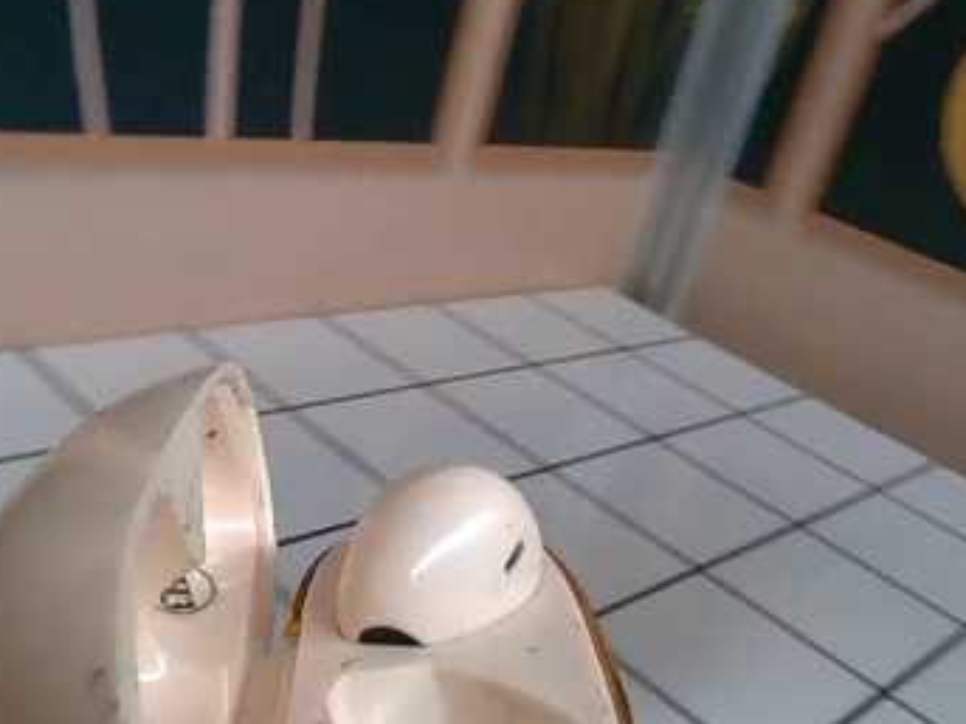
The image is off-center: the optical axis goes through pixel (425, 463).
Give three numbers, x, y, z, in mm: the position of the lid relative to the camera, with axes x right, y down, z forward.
(-17, 8, 59)

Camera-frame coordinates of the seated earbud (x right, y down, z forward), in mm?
(2, 7, 82)

